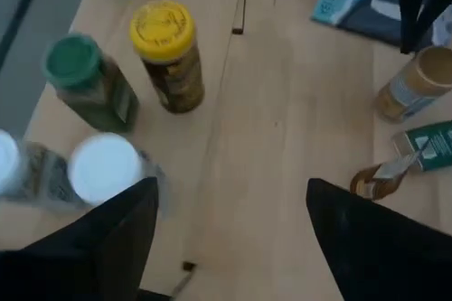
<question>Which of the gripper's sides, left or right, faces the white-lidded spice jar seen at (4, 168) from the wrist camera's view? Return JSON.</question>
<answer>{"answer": "left"}</answer>
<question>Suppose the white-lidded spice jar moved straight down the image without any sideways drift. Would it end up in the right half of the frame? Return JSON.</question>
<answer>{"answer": "no"}</answer>
